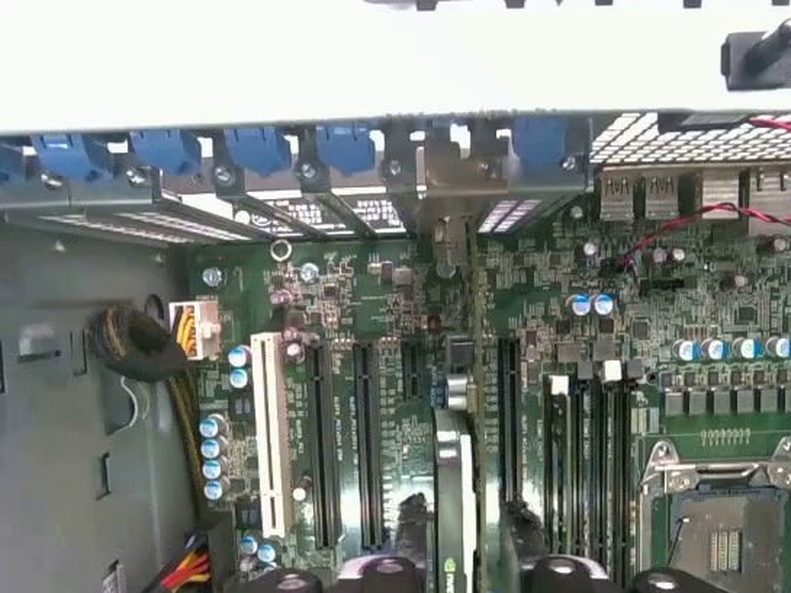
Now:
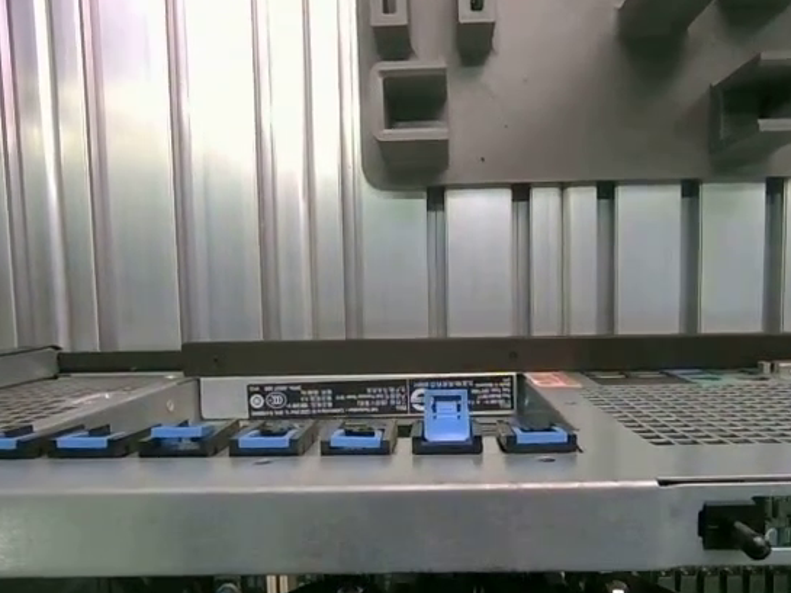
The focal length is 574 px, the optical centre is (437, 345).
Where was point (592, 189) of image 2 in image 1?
out of view
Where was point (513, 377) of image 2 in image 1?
hidden
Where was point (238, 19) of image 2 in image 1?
out of view
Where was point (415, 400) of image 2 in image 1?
hidden
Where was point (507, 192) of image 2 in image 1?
[501, 1]
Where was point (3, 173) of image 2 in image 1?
out of view
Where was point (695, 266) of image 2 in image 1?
hidden
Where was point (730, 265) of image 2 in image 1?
hidden
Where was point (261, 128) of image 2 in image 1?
out of view
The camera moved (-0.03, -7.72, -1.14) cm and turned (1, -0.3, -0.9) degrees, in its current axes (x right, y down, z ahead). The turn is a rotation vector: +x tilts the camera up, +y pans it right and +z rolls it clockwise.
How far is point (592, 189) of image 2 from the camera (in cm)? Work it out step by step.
Same point in image 1: out of view, so can't triangulate
Estimated depth ≈ 26.7 cm
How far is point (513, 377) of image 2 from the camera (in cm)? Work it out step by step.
Same point in image 1: hidden, so can't triangulate
Estimated depth ≈ 25.5 cm
